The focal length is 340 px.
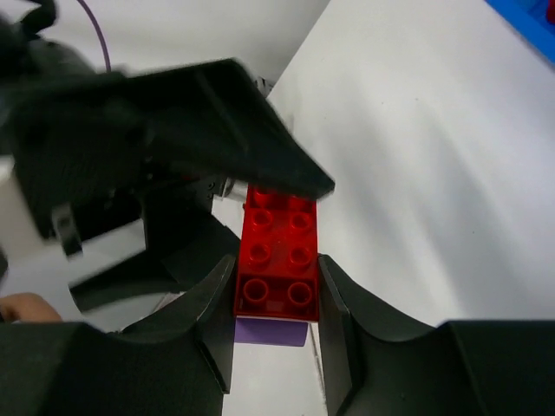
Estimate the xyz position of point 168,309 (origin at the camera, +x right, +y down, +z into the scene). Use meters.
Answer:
(-0.029, 0.025, 0.087)

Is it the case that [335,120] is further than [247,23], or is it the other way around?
[247,23]

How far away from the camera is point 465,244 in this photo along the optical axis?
0.313m

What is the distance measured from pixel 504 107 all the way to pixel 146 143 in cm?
32.3

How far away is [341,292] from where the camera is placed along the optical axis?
0.098m

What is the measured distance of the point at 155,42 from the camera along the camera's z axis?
745 mm

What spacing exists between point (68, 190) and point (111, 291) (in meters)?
0.073

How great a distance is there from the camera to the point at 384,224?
0.401 meters

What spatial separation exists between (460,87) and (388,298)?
0.778 ft

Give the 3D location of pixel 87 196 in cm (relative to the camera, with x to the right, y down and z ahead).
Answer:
(-9.2, -0.7, 15.8)

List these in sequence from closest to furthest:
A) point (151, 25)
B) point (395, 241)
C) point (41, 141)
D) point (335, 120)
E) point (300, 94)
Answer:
point (41, 141) < point (395, 241) < point (335, 120) < point (300, 94) < point (151, 25)

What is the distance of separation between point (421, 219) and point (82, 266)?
137.0 centimetres

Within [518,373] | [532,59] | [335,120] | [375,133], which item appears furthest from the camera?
[335,120]

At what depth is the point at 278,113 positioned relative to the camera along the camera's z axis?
70.8cm

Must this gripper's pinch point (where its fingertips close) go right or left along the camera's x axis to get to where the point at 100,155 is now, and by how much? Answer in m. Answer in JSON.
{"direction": "left", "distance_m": 0.068}

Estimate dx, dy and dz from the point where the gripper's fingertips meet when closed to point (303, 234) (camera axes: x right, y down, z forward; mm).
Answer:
(11, -12, -9)

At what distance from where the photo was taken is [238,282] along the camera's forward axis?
0.125 m

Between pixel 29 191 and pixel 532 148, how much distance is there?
1.143 ft

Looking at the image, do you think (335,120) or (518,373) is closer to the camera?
(518,373)

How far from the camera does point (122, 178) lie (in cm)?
16.4

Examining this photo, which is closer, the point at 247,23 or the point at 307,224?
the point at 307,224

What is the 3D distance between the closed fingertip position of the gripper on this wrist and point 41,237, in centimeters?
11.7

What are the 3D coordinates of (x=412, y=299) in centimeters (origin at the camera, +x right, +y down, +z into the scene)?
(13.1, 8.9, 34.6)

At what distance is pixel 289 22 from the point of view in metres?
0.747

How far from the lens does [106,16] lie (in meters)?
0.691

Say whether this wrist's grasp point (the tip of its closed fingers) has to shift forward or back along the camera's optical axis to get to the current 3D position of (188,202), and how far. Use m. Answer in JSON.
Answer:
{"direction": "forward", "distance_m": 0.071}
